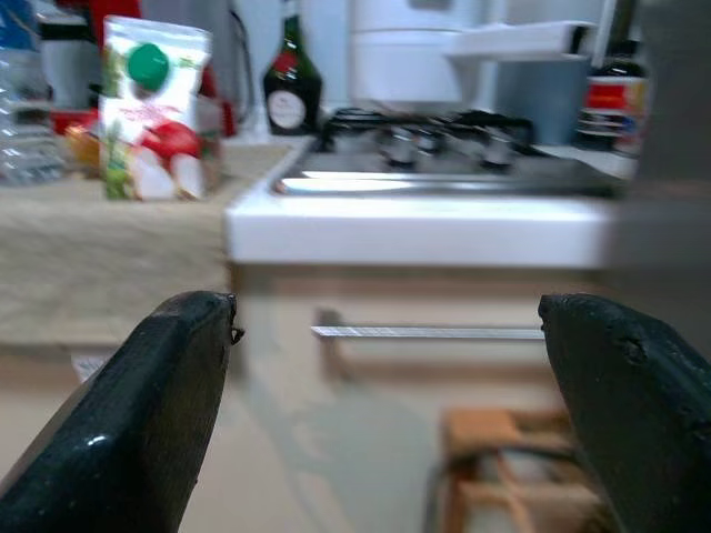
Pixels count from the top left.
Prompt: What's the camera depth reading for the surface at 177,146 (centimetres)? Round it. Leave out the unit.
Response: 31

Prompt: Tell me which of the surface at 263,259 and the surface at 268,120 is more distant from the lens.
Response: surface at 268,120

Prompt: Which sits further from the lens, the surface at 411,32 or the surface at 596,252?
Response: surface at 411,32

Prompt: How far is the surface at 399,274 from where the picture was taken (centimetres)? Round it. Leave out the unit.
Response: 33

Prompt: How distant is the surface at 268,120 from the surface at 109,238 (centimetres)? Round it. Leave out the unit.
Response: 47

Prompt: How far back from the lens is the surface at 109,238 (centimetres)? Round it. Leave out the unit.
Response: 31

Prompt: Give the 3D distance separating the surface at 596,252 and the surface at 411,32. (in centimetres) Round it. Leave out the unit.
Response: 38

